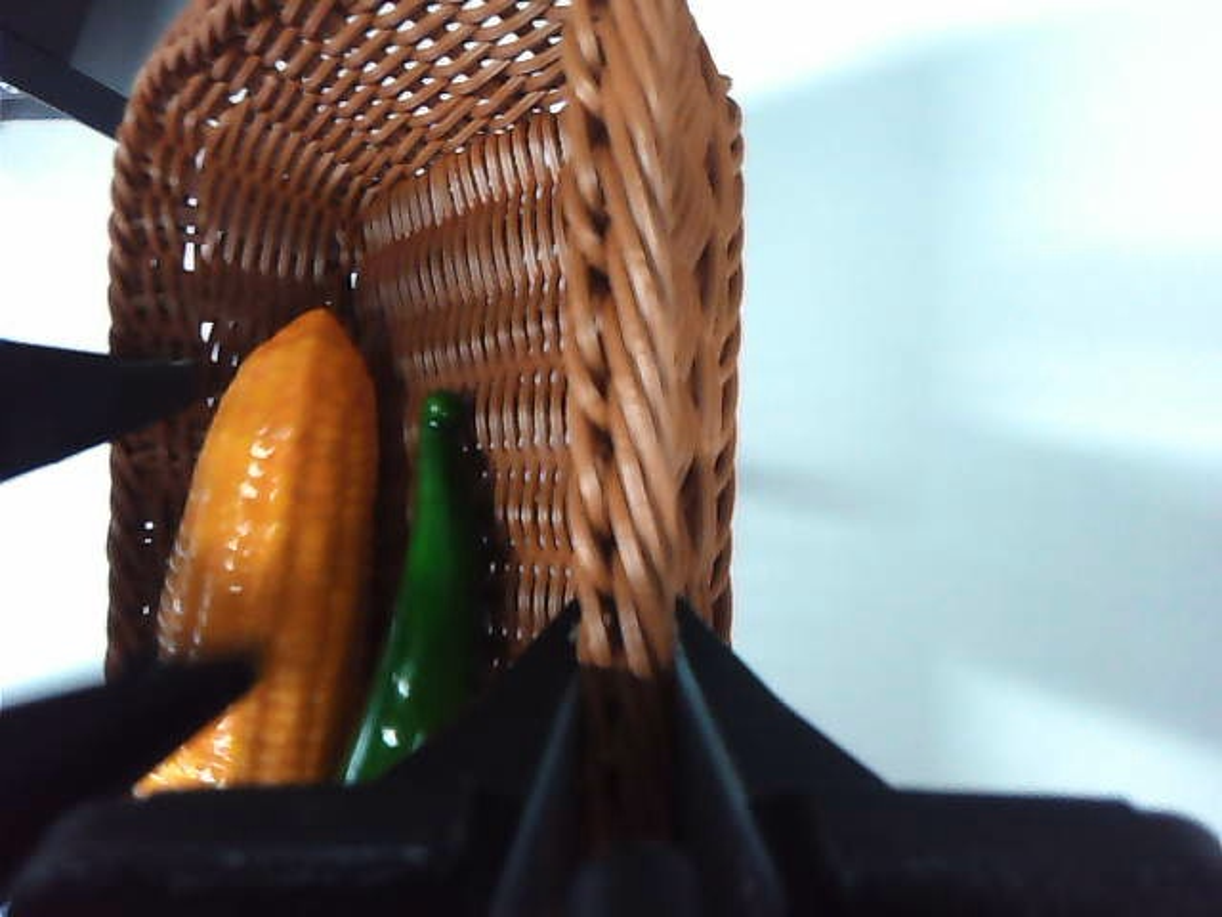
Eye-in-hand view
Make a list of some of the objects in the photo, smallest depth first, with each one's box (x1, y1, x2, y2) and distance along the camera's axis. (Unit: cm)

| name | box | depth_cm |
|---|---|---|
| green chili pepper | [344, 392, 477, 783] | 19.0 |
| orange corn cob | [136, 309, 376, 793] | 19.4 |

